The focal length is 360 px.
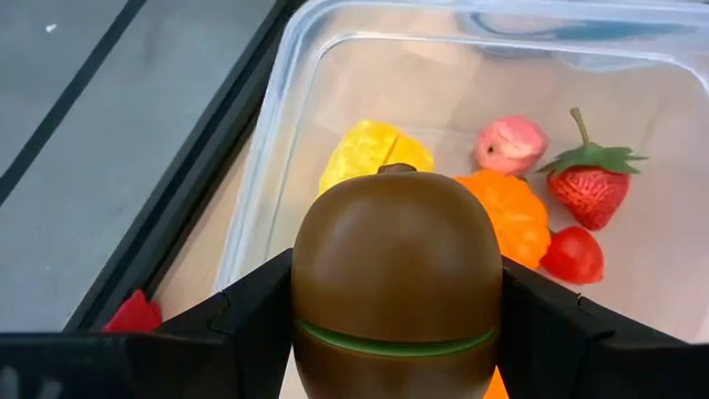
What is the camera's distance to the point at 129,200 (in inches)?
44.11

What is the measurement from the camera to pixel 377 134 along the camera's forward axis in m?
0.151

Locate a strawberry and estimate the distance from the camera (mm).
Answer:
[588,185], 150 mm

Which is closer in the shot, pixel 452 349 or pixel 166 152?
pixel 452 349

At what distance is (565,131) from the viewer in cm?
18.6

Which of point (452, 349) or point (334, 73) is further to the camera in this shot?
point (334, 73)

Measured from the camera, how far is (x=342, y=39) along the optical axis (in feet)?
0.528

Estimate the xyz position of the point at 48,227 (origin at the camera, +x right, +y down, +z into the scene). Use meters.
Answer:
(-0.993, 0.078, 1.138)

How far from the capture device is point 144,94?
1206 millimetres

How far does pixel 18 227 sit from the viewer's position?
115.2cm

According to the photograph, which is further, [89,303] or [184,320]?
[89,303]

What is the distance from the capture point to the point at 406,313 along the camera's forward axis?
0.073m

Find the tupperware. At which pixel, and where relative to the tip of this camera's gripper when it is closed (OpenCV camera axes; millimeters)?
[620, 122], offset (126, -61, 74)

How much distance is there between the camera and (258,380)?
0.070 m

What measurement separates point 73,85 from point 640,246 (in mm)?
1661

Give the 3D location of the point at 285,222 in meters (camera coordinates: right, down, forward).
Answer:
(-0.039, 0.010, 0.191)

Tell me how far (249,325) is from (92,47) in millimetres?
1686

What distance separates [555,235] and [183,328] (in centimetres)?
15.1

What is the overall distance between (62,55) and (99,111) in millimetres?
331
